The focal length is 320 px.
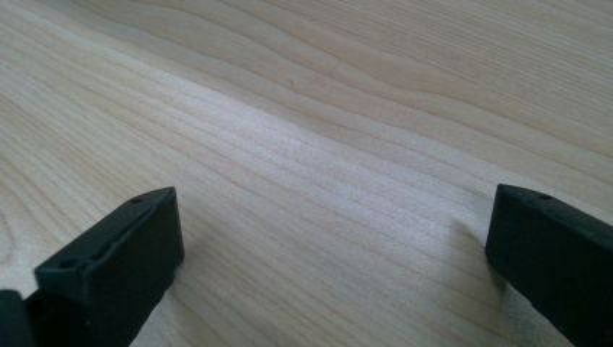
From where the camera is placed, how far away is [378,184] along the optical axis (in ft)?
0.354

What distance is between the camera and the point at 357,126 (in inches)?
4.65

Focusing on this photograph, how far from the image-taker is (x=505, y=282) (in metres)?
0.093

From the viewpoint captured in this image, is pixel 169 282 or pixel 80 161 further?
pixel 80 161

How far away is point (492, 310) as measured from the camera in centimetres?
9.1

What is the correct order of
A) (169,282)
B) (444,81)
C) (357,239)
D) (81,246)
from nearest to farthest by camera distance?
(81,246) < (169,282) < (357,239) < (444,81)

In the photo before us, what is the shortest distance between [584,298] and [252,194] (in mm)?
87

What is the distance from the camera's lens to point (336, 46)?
136mm

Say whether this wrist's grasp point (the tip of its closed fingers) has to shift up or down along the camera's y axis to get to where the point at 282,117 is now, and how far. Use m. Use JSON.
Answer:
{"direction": "up", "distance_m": 0.028}

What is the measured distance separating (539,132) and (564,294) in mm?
75

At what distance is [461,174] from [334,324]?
6.6 cm

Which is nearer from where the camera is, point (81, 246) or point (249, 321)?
point (81, 246)

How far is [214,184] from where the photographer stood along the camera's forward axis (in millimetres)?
108

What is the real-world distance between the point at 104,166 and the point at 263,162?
0.056 metres

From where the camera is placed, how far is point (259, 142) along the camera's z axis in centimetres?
11.5

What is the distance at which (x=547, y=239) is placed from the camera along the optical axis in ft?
0.216

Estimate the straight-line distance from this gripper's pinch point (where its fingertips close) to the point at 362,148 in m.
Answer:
0.019

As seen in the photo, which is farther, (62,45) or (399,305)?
(62,45)

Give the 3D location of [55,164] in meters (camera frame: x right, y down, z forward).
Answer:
(-0.089, -0.003, 0.111)

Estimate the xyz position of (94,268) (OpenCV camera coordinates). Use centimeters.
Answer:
(-3.5, 1.6, 5.1)

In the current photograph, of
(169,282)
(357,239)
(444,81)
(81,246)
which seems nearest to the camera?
(81,246)

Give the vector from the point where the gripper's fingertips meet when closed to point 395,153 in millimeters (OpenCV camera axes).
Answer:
(23, -13, 1)

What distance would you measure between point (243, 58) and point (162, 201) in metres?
0.083

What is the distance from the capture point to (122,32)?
0.140 meters

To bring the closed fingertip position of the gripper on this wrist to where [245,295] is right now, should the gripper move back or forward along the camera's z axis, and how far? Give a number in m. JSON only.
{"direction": "back", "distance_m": 0.020}

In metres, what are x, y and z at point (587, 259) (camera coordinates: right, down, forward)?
(0.052, 0.016, 0.058)

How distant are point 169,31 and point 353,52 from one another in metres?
0.083
